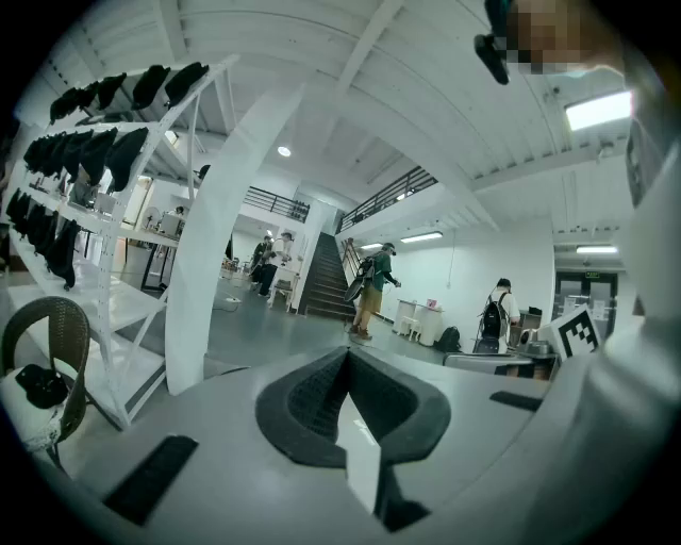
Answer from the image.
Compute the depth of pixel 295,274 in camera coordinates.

306.2 cm

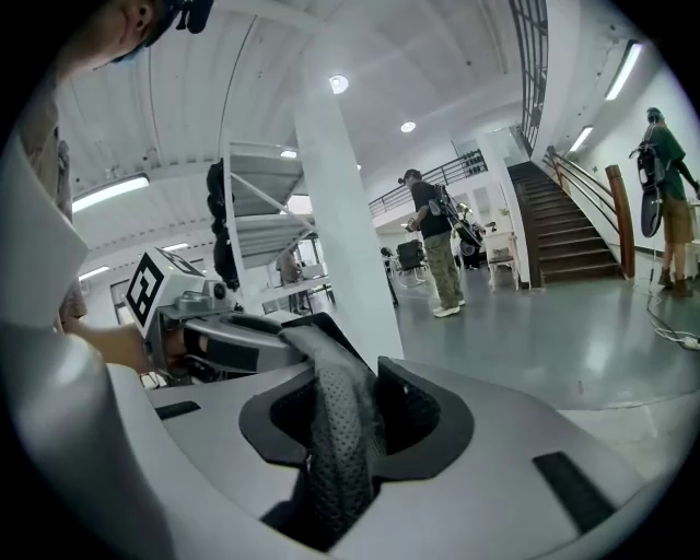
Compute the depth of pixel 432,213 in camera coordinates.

158.3 cm

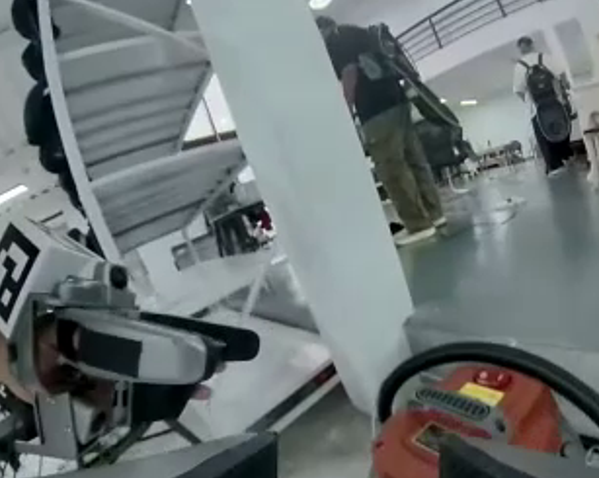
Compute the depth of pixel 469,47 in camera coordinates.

494.2 cm

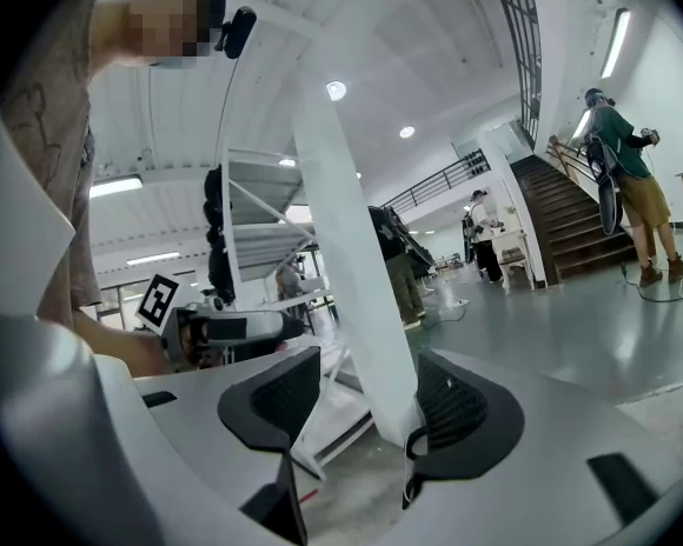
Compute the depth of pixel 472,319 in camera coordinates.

149.9 cm

